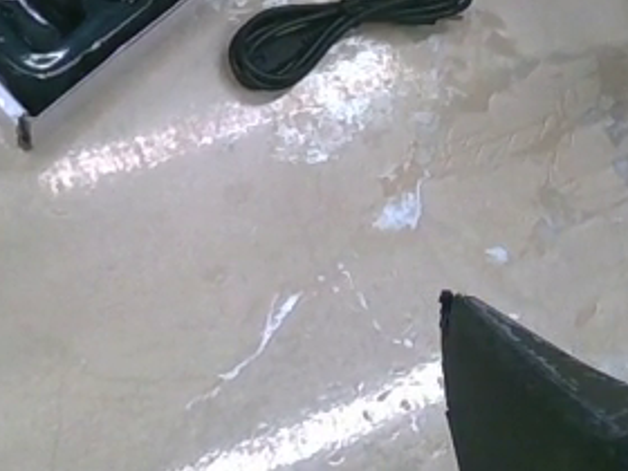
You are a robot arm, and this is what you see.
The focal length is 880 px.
1. Checking: how far is the spot at [14, 52] from the spot at [283, 301] in inches?
5.8 in
2. Is the gap between the camera and the spot at [483, 84] smaller than 10 in? (yes/no)
no
3. What distance is there between the spot at [483, 84] and the spot at [550, 169] in inches?
1.9 in
4. the depth at the spot at [550, 169] in inches?
15.9 in
5. Hey, which is nearer the camera, the spot at [481, 460] or the spot at [283, 301]?
the spot at [481, 460]
6. How much further from the camera does the spot at [268, 409] appear to be than the spot at [586, 391] in inches?
10.2 in
